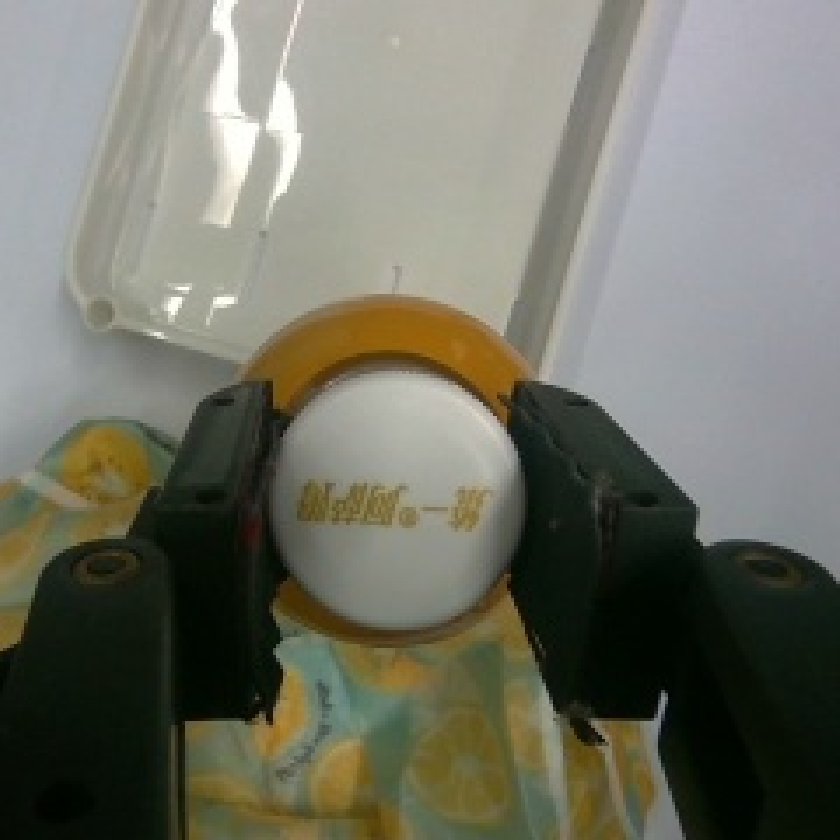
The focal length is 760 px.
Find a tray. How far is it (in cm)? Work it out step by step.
Position in the image: (110, 264)
Opposite edges: (89, 182), (551, 182)
Size in the image = 551 - 89 = 462 px
Real size ≈ 20.0 cm
Distance from the camera = focal length * real size / size in the image = 760 * 20.0 / 462 = 32.9 cm
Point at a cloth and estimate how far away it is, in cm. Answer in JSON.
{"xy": [456, 750], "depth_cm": 30.9}
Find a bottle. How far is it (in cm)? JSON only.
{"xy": [393, 502], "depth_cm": 9.3}
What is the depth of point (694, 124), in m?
0.326
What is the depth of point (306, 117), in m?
0.344
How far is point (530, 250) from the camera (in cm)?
33.2
